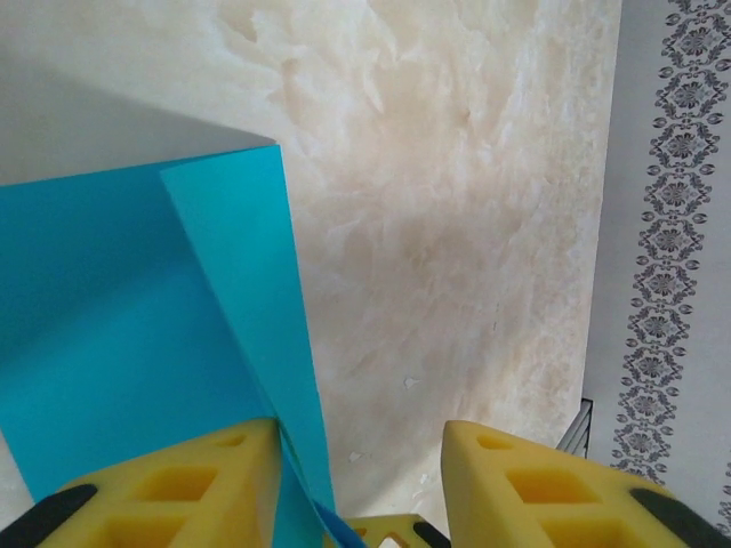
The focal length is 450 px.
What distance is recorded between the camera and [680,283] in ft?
1.902

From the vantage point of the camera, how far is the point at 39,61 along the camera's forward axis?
0.100 meters

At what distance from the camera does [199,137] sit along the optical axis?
0.133m

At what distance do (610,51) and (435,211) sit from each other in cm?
40.9

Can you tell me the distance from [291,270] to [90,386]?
0.244ft

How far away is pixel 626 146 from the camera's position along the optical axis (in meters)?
0.591

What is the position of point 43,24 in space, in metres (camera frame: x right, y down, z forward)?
(-0.071, -0.057, 0.100)

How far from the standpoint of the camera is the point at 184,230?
0.131 metres

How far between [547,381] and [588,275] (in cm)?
16.5

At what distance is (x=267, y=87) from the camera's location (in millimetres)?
149

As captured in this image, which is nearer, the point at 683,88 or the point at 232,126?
the point at 232,126

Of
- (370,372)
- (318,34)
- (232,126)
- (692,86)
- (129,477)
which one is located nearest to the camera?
(129,477)

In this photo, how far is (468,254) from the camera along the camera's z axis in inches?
11.19

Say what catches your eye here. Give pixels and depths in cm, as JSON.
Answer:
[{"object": "paper plane", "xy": [137, 343], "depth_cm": 12.6}]

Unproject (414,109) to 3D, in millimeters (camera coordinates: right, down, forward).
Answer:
(27, -81, 216)

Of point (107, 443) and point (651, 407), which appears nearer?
point (107, 443)

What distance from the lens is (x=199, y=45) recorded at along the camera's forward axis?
129 mm

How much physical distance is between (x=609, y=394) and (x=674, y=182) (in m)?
0.310
